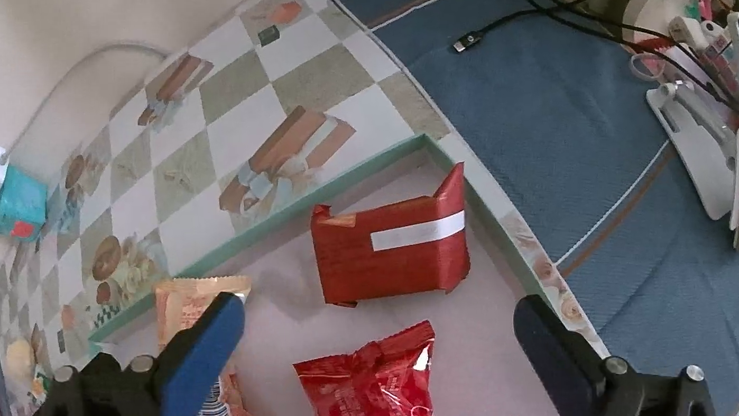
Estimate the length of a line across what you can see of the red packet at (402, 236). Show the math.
True size: about 6.8 cm
Edges: (315, 253), (464, 225)
Apparent size = sqrt((464 - 315)^2 + (253 - 225)^2) = 152 px
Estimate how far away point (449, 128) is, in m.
0.192
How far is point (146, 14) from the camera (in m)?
0.244
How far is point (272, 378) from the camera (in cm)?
15.4
